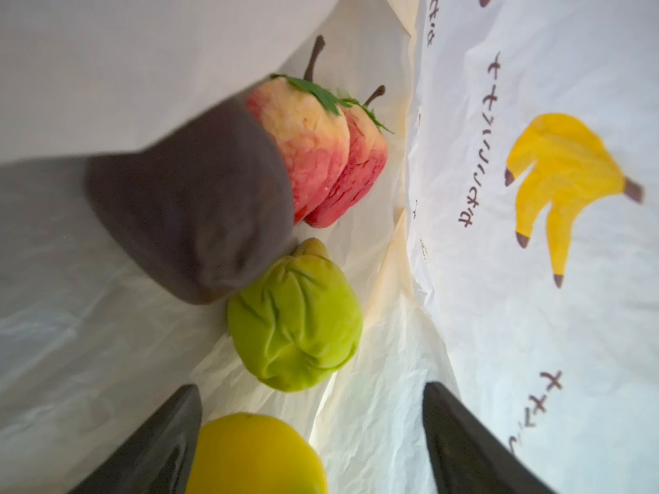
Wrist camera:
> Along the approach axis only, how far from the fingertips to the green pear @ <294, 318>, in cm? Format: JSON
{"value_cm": 4}
